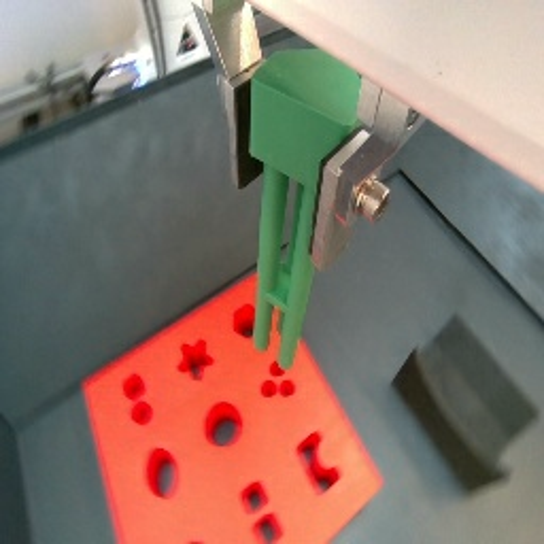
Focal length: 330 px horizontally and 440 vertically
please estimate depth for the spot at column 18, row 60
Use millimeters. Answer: 750 millimeters
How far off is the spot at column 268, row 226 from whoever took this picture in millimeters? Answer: 170 millimeters
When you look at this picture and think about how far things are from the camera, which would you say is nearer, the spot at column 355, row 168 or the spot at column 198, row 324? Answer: the spot at column 355, row 168
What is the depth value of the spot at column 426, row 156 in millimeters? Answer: 562 millimeters
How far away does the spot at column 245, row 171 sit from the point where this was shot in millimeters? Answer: 151 millimeters
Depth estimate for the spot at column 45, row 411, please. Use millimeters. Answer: 401 millimeters
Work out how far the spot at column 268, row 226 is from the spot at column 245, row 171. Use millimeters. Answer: 27 millimeters
